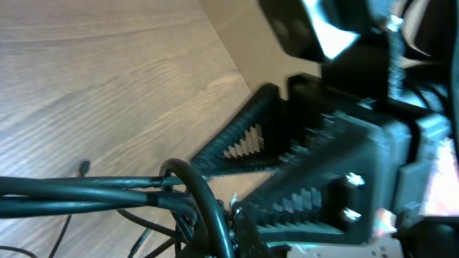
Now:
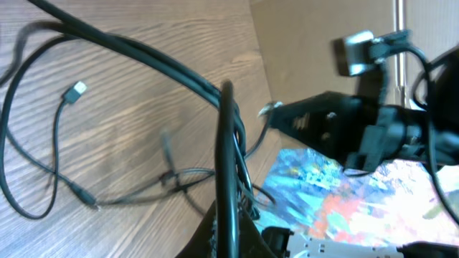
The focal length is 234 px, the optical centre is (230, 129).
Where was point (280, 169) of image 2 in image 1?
hidden
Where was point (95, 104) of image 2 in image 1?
[57, 165]
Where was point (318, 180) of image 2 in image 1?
hidden
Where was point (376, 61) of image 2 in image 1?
moved
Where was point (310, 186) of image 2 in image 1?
hidden
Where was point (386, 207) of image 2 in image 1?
hidden
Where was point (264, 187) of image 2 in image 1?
hidden
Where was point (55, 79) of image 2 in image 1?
[12, 152]
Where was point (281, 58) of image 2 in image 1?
[260, 71]
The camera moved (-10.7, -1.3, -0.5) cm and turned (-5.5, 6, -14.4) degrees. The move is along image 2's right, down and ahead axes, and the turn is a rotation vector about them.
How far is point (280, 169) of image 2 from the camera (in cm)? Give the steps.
Same point in image 1: hidden, so can't triangulate
Estimated depth ≈ 111.0 cm
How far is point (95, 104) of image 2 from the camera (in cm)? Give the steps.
Same point in image 1: (57, 165)
Lens distortion: small
With the camera's turn undone = (57, 165) rotated by (5.5, -6, 14.4) degrees = (15, 94)
Parallax in x = 15 - 95 = -80 px
Pixels from centre = 15 - 230 = -215 px
Depth = (focal length * move right - pixels from centre * move ahead) / parallax = (234 * (-10.7) - (-215) * (-0.5)) / (-80) = (-2503.8 - 107.5) / (-80) = -2611.3 / (-80) = 32.6 cm
